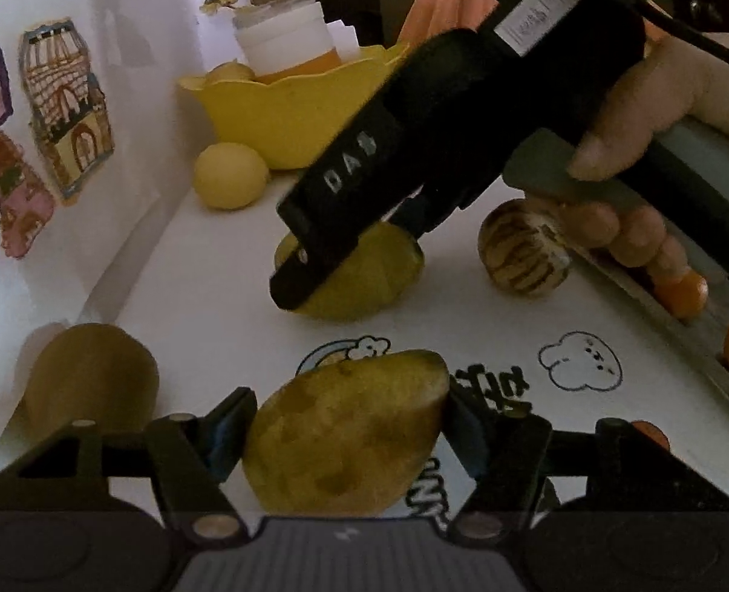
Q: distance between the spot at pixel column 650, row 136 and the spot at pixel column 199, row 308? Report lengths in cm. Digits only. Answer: 23.4
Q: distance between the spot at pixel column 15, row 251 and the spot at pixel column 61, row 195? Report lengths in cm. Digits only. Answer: 5.0
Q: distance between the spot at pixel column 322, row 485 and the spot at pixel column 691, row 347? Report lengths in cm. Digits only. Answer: 17.9
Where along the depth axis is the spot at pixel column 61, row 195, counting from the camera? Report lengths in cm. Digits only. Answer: 19.1
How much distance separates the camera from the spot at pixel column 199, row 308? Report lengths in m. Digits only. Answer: 0.247
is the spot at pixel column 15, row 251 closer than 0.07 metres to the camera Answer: No
